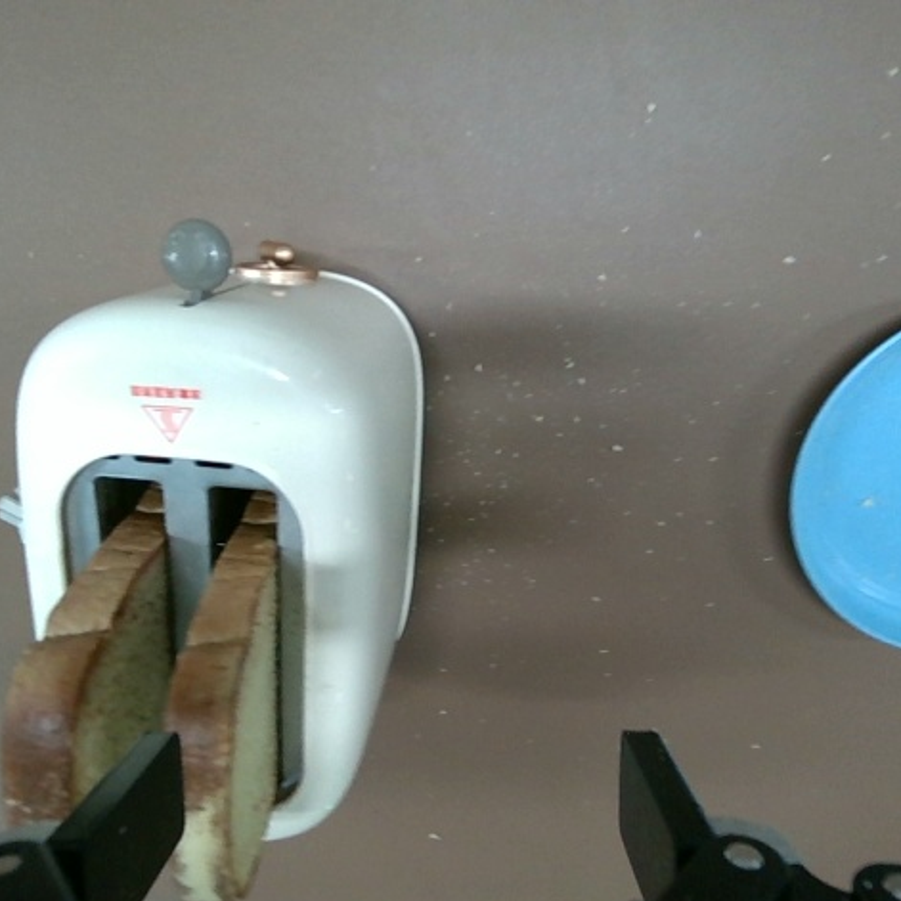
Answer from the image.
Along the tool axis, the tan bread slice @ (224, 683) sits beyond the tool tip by 4.6 centimetres.
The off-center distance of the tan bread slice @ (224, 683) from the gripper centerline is 5.4 centimetres to the left.
